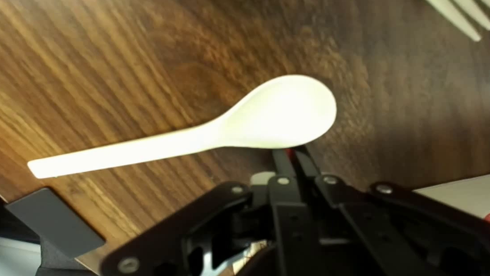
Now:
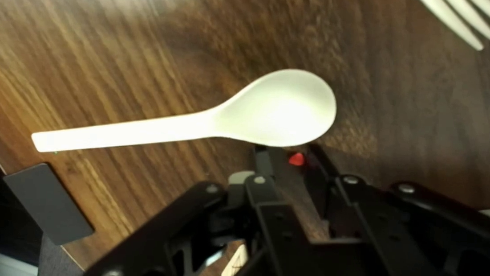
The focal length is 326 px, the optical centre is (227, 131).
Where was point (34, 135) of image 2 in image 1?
[30, 163]
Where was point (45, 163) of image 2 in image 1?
[47, 188]
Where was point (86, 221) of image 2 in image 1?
[96, 234]
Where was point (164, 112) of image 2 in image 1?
[162, 125]
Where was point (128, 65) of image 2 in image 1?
[119, 84]
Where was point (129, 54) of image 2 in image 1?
[119, 74]
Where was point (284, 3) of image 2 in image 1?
[277, 6]
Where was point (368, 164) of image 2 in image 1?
[366, 150]
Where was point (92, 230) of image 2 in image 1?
[103, 241]
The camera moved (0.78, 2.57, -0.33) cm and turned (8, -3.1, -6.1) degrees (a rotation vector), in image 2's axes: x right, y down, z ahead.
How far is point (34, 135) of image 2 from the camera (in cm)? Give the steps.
Match in image 1: (30, 163)
Lens distortion: small
Without the rotation = (30, 163) rotated by (-8, 3.1, 6.1) degrees = (45, 188)
Disparity in y = 188 − 135 = 53 px
Pixels from centre = 188 − 131 = 57 px
Depth = (focal length × move down − pixels from centre × move ahead) ÷ disparity = (326 × 2.57 − 57 × (-0.33)) ÷ 53 = (837.82 − (-18.81)) ÷ 53 = 856.63 ÷ 53 = 16.2 cm
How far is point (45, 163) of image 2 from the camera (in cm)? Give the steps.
Match in image 1: (47, 188)
Lens distortion: small
Without the rotation = (47, 188) rotated by (-8, 3.1, 6.1) degrees = (57, 215)
Disparity in y = 215 − 163 = 52 px
Pixels from centre = 215 − 131 = 84 px
Depth = (focal length × move down − pixels from centre × move ahead) ÷ disparity = (326 × 2.57 − 84 × (-0.33)) ÷ 52 = (837.82 − (-27.72)) ÷ 52 = 865.54 ÷ 52 = 16.6 cm
